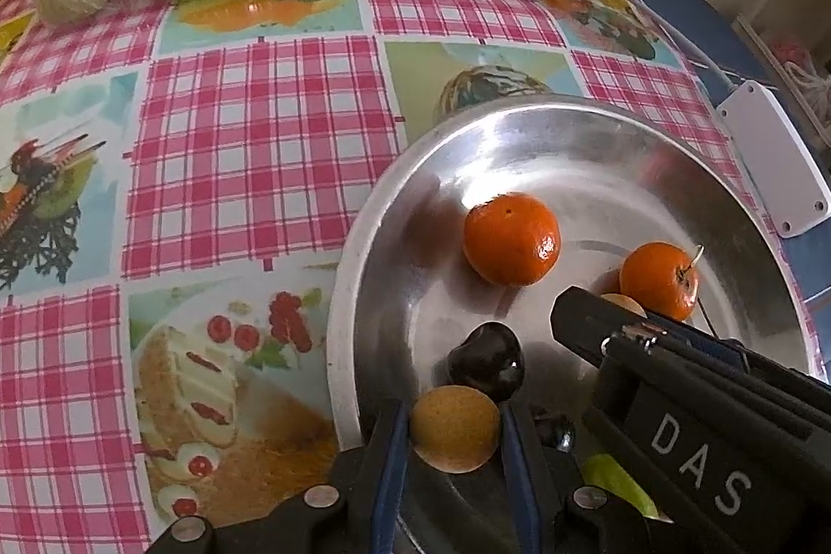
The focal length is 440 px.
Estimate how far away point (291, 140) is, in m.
0.175
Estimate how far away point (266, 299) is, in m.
0.152
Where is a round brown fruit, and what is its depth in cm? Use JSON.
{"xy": [451, 421], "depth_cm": 11.3}
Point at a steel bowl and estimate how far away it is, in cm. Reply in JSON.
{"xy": [620, 186], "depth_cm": 20.9}
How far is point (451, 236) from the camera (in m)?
0.174
